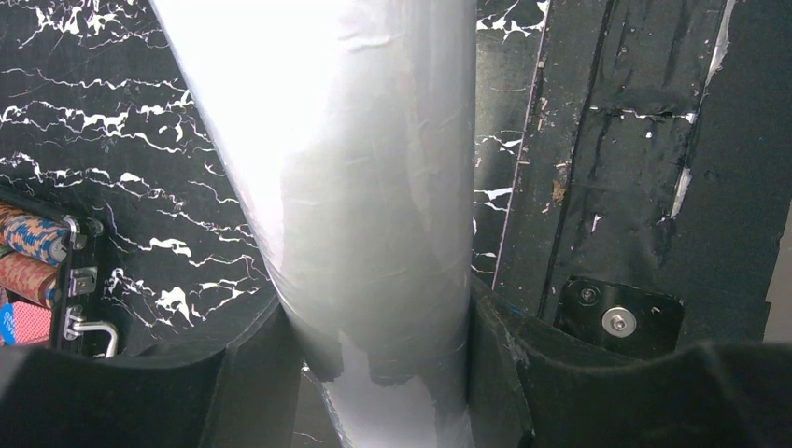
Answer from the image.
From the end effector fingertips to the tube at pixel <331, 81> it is 9.7cm.
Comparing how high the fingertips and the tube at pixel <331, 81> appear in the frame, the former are lower.
